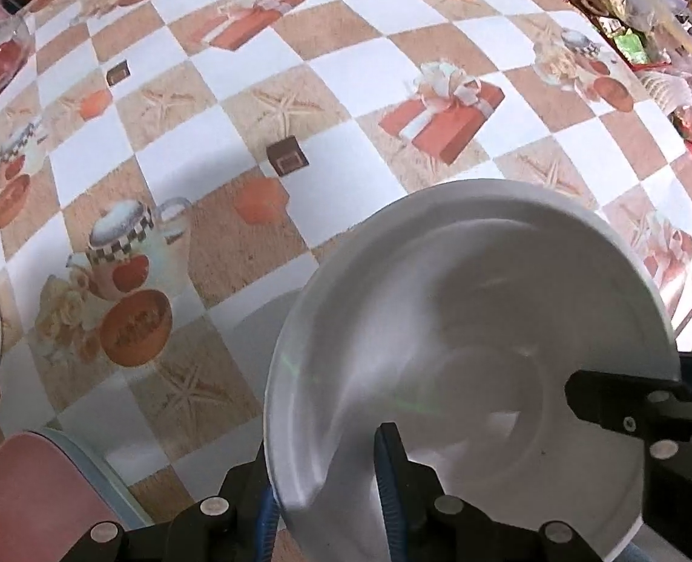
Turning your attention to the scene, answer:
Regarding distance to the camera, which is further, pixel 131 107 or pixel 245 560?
pixel 131 107

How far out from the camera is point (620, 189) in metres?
0.223

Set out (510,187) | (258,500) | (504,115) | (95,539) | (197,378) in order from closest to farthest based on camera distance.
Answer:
(95,539)
(258,500)
(510,187)
(197,378)
(504,115)

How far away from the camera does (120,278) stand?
194 millimetres

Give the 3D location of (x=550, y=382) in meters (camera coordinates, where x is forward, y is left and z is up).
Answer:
(0.122, -0.078, -0.035)

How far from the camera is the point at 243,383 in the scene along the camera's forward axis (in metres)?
0.187

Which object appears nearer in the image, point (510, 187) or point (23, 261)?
point (510, 187)

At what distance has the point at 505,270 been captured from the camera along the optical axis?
0.383ft

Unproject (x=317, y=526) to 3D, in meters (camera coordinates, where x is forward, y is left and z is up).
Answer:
(0.079, 0.007, -0.062)

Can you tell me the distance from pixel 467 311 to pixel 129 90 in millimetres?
276

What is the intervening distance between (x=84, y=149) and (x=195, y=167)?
0.101m

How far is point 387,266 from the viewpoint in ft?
0.344

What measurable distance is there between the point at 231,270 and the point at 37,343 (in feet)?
0.489

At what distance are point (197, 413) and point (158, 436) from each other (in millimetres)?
30

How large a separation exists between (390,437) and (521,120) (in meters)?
0.237

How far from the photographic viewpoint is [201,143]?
0.213m

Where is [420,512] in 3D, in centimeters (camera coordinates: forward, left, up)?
(6.8, -1.7, -4.9)

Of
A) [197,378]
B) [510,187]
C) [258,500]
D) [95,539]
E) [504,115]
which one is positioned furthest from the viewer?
[504,115]

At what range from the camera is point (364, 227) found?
0.309ft

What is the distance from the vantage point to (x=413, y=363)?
0.409ft

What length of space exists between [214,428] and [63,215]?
0.180 meters

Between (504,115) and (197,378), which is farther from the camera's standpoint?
(504,115)

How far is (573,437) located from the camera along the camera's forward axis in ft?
0.377
